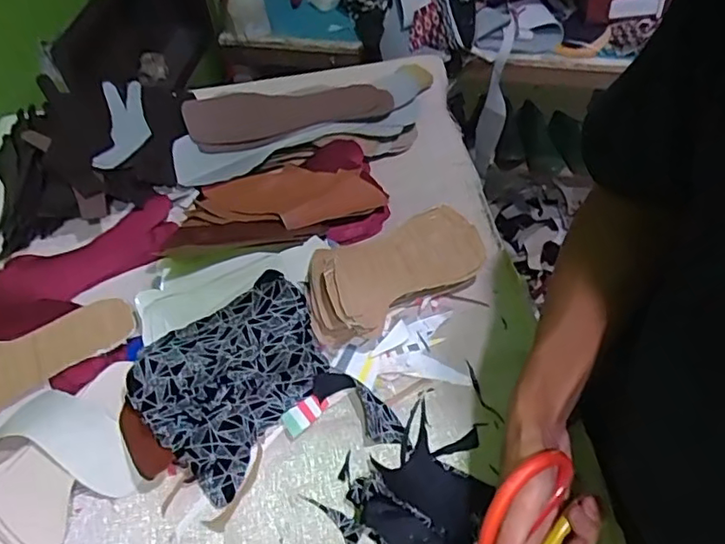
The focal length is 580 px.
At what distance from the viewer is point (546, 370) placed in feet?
1.404

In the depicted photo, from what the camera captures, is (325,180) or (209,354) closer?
(209,354)

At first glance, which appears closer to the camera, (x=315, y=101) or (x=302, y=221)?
(x=302, y=221)

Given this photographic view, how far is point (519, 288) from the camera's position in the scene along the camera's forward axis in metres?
0.607

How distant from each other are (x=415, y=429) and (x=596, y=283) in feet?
0.685

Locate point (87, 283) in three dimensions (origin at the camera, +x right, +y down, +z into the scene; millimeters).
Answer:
(-295, 13, 621)

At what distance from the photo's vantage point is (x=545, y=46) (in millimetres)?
1017

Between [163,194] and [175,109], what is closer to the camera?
[163,194]

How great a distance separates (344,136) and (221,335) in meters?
0.310

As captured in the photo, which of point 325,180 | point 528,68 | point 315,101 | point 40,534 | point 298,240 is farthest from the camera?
point 528,68

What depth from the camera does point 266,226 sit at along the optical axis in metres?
0.627

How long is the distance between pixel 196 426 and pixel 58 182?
0.336 metres

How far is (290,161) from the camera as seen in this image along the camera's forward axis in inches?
27.70

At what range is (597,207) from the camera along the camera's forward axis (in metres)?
0.428

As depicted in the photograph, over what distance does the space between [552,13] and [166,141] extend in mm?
739

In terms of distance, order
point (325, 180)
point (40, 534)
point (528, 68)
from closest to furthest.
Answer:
point (40, 534) < point (325, 180) < point (528, 68)

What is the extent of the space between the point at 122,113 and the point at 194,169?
12.6cm

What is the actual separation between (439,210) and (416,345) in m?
0.144

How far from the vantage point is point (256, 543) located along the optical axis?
18.79 inches

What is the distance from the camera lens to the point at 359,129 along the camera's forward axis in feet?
2.344

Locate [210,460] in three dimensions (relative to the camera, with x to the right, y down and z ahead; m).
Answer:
(-0.132, 0.163, 0.502)

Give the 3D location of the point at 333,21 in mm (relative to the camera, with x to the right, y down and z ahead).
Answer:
(-54, -461, 1065)

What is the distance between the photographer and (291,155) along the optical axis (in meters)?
0.704
